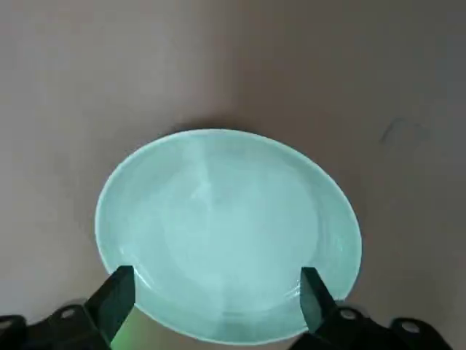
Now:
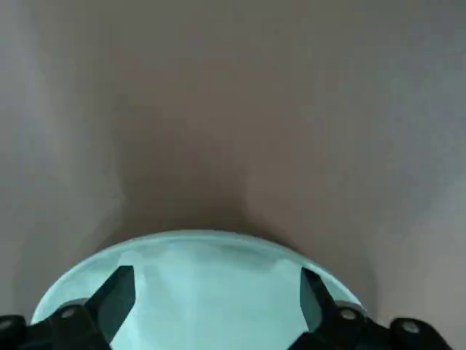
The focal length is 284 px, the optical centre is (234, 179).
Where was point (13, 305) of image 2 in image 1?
[133, 131]
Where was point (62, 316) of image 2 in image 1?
on the gripper
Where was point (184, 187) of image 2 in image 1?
out of view
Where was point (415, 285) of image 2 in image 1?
out of view
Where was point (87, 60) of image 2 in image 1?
out of view
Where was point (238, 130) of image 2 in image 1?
out of view
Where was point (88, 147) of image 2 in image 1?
out of view
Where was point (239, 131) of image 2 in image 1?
out of view
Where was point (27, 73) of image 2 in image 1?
out of view
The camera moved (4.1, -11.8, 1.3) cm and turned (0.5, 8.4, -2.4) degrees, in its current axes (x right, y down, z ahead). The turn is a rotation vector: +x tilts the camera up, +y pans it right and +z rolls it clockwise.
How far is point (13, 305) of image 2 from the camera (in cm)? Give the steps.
Same point in image 1: (133, 131)
Lens distortion: small
Without the rotation = (133, 131) rotated by (-0.5, -8.4, 2.4) degrees = (86, 125)
Disparity in y = 125 - 305 = -180 px
Pixels from centre = 125 - 179 = -54 px
Depth = (focal length · move down - pixels from centre · move ahead) / disparity = (284 · (-11.8) - (-54) · 1.3) / (-180) = (-3351.2 - (-70.2)) / (-180) = -3281 / (-180) = 18.2 cm
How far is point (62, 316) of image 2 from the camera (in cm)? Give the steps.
Same point in image 1: it moves with the camera, so can't triangulate
Depth ≈ 9.4 cm
